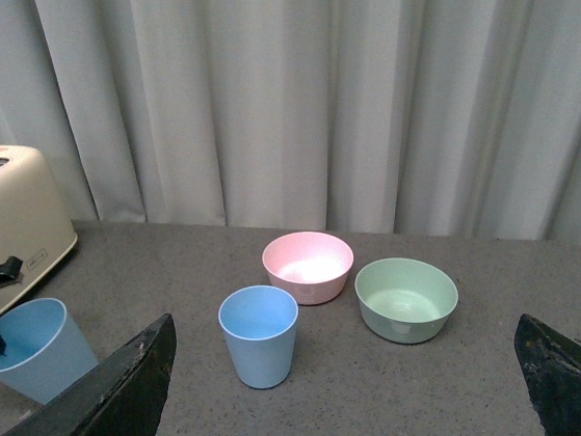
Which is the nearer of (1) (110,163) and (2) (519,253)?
(2) (519,253)

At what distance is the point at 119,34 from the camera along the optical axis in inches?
23.40

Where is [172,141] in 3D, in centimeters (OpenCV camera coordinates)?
(-17.9, -11.5, 63.4)

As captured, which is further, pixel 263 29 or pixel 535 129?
pixel 535 129

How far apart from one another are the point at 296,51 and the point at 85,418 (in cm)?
55.3

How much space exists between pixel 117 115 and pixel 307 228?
0.346 meters

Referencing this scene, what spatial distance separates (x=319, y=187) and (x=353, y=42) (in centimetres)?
22.0

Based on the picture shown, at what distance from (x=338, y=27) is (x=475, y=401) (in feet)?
1.611

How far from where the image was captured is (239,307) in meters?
0.428

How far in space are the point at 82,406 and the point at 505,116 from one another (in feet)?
2.270

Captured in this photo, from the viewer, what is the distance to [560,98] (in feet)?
1.859

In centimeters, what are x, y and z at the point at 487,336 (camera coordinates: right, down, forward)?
(23.2, 14.0, 47.3)

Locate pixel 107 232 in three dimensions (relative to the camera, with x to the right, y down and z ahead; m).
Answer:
(-0.310, 0.024, 0.709)

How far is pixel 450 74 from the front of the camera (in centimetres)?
58.2

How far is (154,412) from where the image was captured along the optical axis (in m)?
0.087

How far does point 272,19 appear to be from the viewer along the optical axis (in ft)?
1.760

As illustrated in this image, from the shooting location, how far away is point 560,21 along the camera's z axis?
535 millimetres

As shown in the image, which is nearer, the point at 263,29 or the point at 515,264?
the point at 263,29

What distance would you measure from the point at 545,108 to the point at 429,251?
0.263 metres

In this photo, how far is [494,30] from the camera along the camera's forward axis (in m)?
0.528

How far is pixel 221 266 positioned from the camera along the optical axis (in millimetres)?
612

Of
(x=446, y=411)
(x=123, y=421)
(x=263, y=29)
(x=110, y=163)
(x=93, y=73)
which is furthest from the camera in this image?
(x=110, y=163)

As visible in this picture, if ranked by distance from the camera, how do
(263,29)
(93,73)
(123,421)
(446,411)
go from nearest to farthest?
(123,421) → (446,411) → (263,29) → (93,73)
